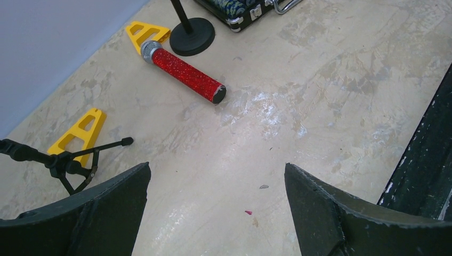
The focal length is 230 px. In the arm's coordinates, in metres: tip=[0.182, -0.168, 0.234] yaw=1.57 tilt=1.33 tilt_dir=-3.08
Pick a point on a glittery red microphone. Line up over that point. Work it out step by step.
Glittery red microphone: at (155, 55)
Going straight down, the gripper lands at: (259, 213)
Offset right in the picture ≈ -0.194 m
Offset up in the picture ≈ 0.316 m
Picture right, in the arm's axes = (cos(yaw), sin(yaw)) = (cos(1.57), sin(1.57)) = (0.001, 1.000)
Picture up, in the arm's axes = (-sin(yaw), cos(yaw)) = (-1.000, 0.001)
Move = offset right · picture right + offset up · picture up = -0.194 · (0.001, 1.000) + 0.316 · (-1.000, 0.001) = (-0.316, -0.194) m
Goal = tip + move = (0.182, -0.168) + (-0.316, -0.194) = (-0.134, -0.362) m
Distance to move = √((-0.316)² + (-0.194)²) = 0.371 m
Already lined up (within 0.02 m)? 0.371 ≥ 0.02, so no
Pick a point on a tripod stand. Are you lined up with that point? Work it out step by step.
Tripod stand: at (62, 164)
Going straight down, the gripper lands at: (259, 213)
Offset right in the picture ≈ -0.292 m
Offset up in the picture ≈ 0.069 m
Picture right, in the arm's axes = (cos(yaw), sin(yaw)) = (cos(1.57), sin(1.57)) = (0.001, 1.000)
Picture up, in the arm's axes = (-sin(yaw), cos(yaw)) = (-1.000, 0.001)
Move = offset right · picture right + offset up · picture up = -0.292 · (0.001, 1.000) + 0.069 · (-1.000, 0.001) = (-0.069, -0.292) m
Goal = tip + move = (0.182, -0.168) + (-0.069, -0.292) = (0.113, -0.460) m
Distance to move = √((-0.069)² + (-0.292)²) = 0.300 m
Lined up (within 0.02 m)? 0.300 ≥ 0.02, so no
